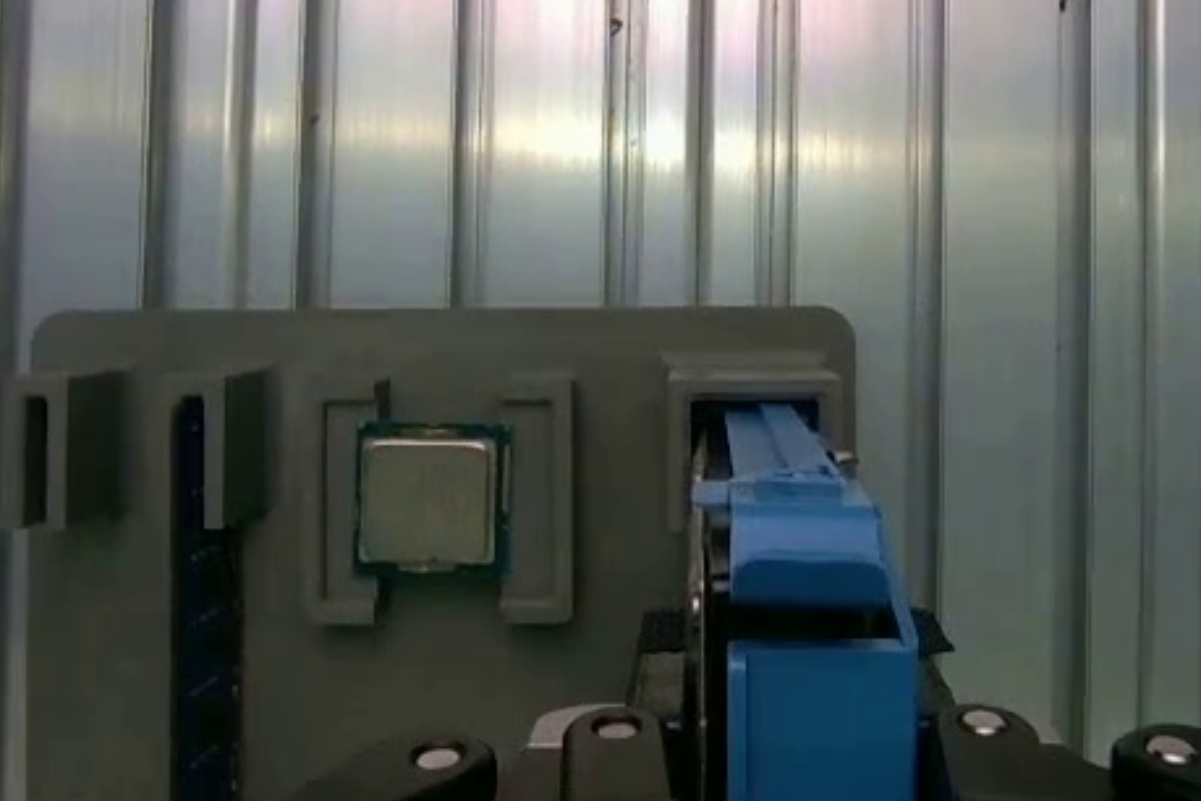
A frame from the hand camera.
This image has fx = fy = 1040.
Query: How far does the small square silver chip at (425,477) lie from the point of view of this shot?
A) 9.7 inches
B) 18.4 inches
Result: A)
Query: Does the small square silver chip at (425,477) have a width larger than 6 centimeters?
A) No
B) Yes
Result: A)
